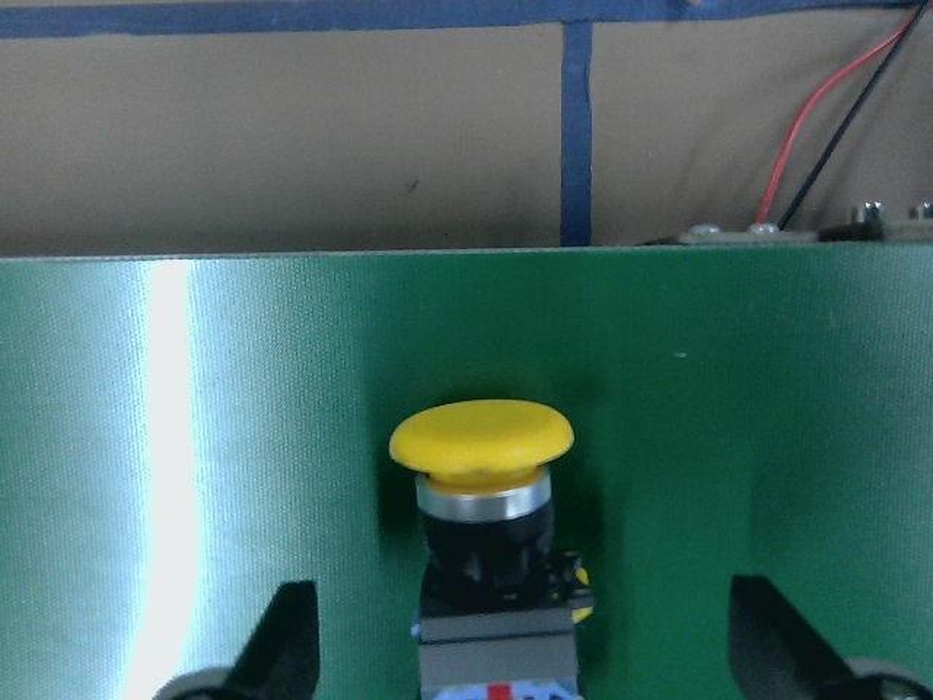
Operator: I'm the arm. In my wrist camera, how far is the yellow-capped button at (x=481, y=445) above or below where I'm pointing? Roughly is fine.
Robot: According to the wrist camera, the yellow-capped button at (x=481, y=445) sits relative to the claw's center line at 39 mm up.
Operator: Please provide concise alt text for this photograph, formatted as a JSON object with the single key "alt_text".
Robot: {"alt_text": "A yellow mushroom-shaped push button with a black body lies on a green surface, with dark gripper fingers visible at the lower edges."}
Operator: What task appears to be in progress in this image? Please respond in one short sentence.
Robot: The open gripper appears to be positioned to pick up the component on the surface.
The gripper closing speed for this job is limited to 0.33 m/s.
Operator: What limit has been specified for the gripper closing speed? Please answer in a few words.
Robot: 0.33 m/s
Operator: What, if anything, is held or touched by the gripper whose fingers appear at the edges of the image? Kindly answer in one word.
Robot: Nothing
